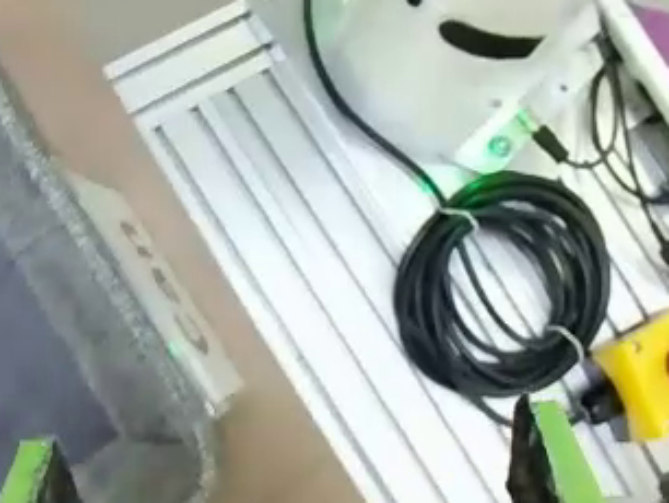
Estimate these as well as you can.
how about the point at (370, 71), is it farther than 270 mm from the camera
Yes.

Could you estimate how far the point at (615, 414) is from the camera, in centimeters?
53.0 cm.

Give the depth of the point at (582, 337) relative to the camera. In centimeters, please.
54.1 cm.

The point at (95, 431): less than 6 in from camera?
No.

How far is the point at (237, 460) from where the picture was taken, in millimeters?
359 mm.

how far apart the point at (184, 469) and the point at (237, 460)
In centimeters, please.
6.3 cm.

